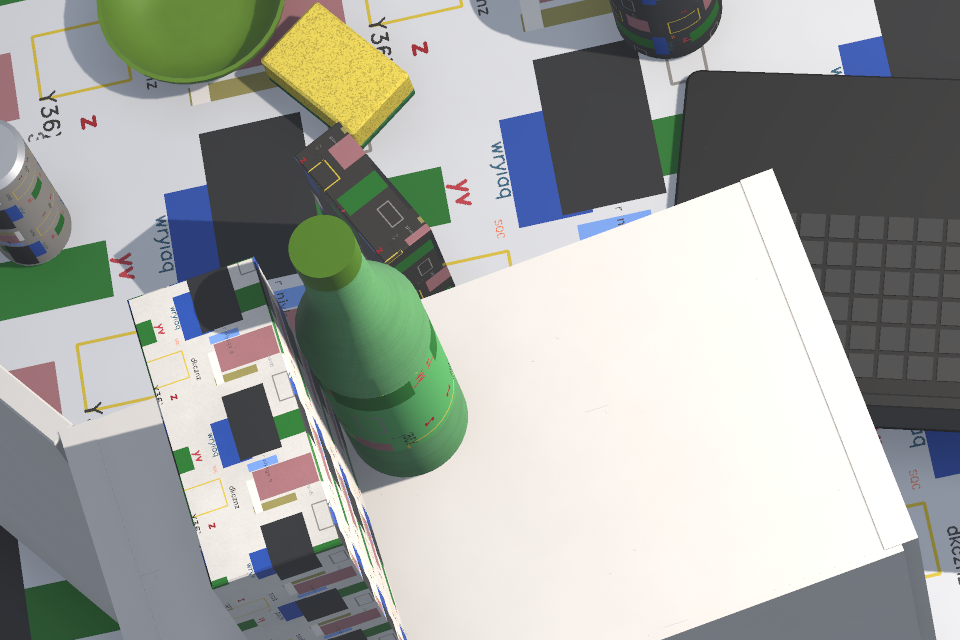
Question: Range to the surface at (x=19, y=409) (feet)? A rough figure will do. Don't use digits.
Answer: Seven feet.

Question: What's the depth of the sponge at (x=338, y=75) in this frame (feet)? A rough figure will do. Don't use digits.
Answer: Nine feet.

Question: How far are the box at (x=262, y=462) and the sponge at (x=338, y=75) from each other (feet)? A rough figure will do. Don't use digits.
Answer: Three feet.

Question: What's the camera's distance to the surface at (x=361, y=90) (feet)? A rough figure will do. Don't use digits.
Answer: Nine feet.

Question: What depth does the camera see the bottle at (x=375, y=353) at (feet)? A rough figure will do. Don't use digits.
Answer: Six feet.

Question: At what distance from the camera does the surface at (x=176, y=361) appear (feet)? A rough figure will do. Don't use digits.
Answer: Six feet.

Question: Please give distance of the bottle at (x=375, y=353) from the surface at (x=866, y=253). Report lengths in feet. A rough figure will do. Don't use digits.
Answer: Three feet.

